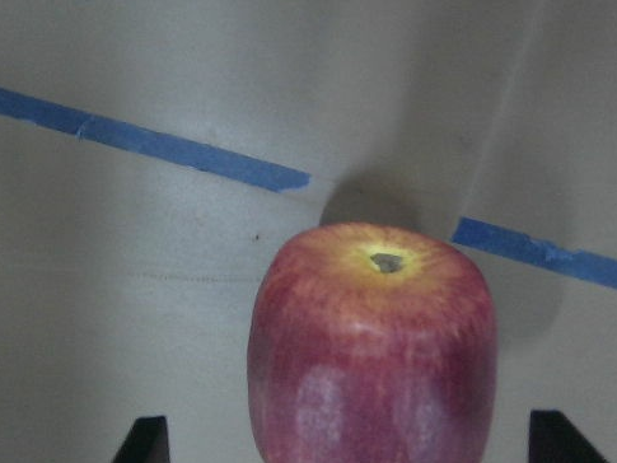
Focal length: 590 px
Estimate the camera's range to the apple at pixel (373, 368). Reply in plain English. About 143 mm.
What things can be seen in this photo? There is an apple, strips of tape on a flat surface, and the dark tips of the gripper at the bottom edge.
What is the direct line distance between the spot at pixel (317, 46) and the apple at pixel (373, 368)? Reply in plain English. The distance is about 97 mm.
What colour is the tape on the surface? The tape is blue.
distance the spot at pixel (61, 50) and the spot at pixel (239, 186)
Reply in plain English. Estimated: 75 mm.
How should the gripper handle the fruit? Close gently around its sides so that it is held firmly without being bruised.
